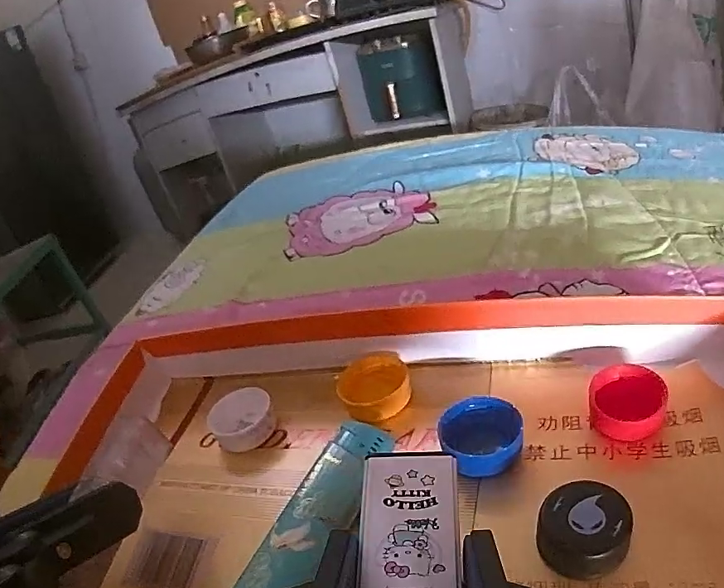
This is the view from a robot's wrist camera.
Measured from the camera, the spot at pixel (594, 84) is 105 cm away.
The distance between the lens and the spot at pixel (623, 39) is 152 cm.
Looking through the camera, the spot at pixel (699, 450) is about 14 cm away.
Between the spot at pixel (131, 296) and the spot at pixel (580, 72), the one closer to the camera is the spot at pixel (580, 72).
